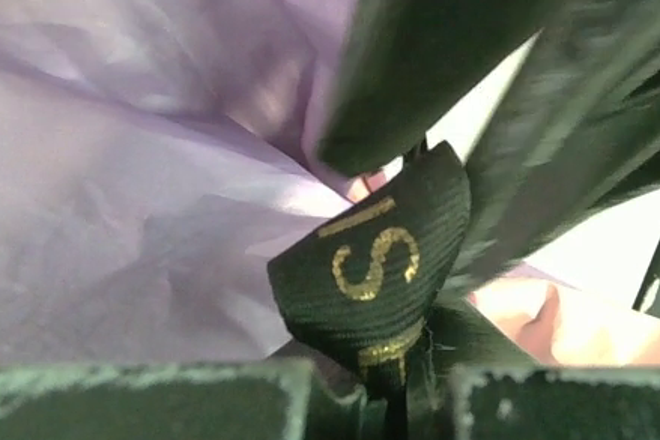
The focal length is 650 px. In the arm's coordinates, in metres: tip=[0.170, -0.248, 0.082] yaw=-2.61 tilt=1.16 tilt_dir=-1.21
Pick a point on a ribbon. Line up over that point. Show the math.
Ribbon: at (372, 262)
Going straight down, the gripper lands at: (403, 250)
Offset right in the picture ≈ -0.027 m
Offset up in the picture ≈ -0.011 m
Picture right, in the arm's axes = (cos(yaw), sin(yaw)) = (cos(-2.61), sin(-2.61)) = (-0.862, -0.507)
Picture up, in the arm's axes = (-sin(yaw), cos(yaw)) = (0.507, -0.862)
Move = offset right × picture right + offset up × picture up = -0.027 × (-0.862, -0.507) + (-0.011) × (0.507, -0.862) = (0.018, 0.023) m
Goal = tip + move = (0.170, -0.248) + (0.018, 0.023) = (0.188, -0.225) m
Length of the move = √(0.018² + 0.023²) = 0.029 m
Already lined up (within 0.02 m)? 0.029 ≥ 0.02, so no
